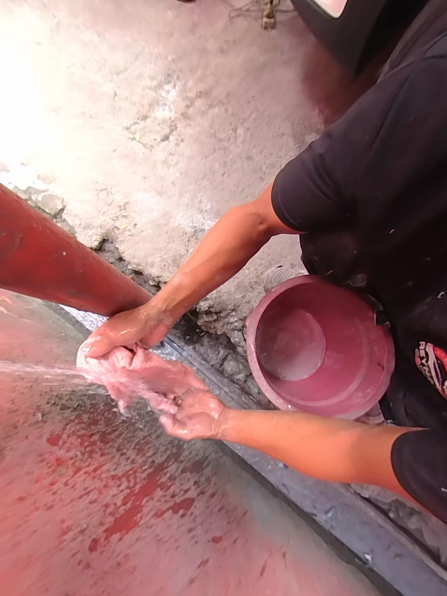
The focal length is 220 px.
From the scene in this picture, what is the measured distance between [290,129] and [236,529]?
125.9 cm

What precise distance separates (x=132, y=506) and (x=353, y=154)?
2.087ft

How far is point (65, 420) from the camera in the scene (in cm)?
47.8

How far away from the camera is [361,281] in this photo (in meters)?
0.296

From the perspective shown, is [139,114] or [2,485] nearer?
[2,485]

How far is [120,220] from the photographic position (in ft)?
2.381

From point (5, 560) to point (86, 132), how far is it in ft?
3.808

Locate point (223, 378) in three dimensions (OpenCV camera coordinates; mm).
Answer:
(-1, 322, 860)

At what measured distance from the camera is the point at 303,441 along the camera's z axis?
1.072 feet

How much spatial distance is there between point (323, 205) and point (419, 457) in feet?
0.891

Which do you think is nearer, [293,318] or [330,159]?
[330,159]

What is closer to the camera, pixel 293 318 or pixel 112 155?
pixel 293 318

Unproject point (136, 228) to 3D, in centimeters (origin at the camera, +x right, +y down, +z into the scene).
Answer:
(-28.6, -23.1, 71.2)

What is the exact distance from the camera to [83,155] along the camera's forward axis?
2.715 feet

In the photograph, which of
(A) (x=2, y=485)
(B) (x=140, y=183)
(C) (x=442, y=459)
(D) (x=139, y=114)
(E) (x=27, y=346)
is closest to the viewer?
(C) (x=442, y=459)

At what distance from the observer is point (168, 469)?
0.573 metres

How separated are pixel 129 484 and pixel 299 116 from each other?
119.8 cm

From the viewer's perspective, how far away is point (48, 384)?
1.746 feet

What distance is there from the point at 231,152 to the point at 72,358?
0.904m

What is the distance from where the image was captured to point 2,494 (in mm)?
296

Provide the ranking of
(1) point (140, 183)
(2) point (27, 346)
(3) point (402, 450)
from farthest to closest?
(1) point (140, 183), (2) point (27, 346), (3) point (402, 450)

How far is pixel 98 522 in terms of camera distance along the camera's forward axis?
34.7 centimetres

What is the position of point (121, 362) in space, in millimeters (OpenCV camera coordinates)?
(-148, 93, 314)
